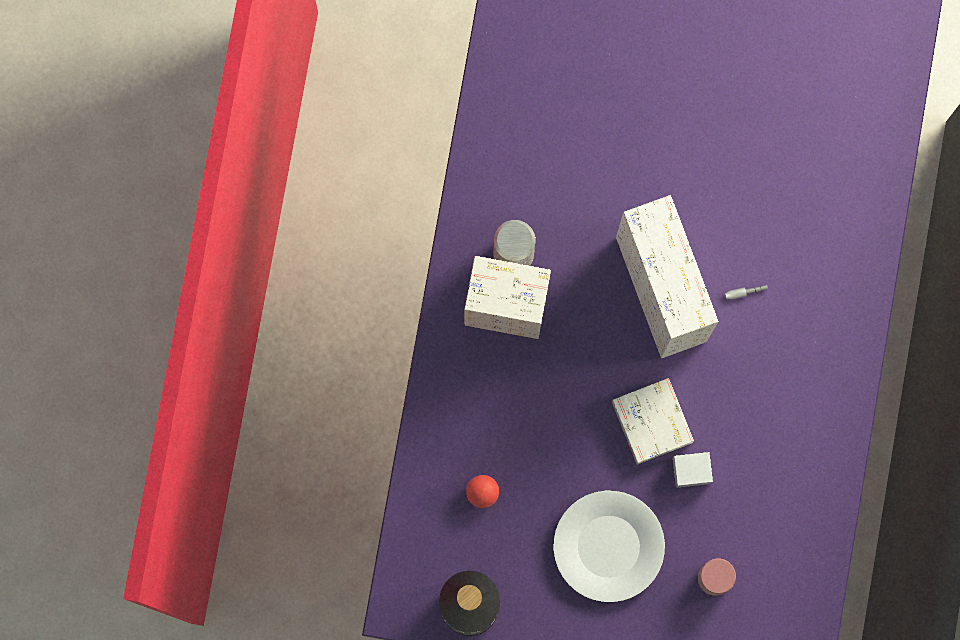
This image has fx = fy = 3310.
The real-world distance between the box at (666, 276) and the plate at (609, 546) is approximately 0.40 m.
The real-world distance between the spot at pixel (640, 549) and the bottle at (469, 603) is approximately 0.38 m.
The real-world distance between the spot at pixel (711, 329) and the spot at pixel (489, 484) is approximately 0.36 m.
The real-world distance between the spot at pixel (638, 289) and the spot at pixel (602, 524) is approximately 0.31 m.
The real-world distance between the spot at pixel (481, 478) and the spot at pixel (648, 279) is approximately 0.36 m.
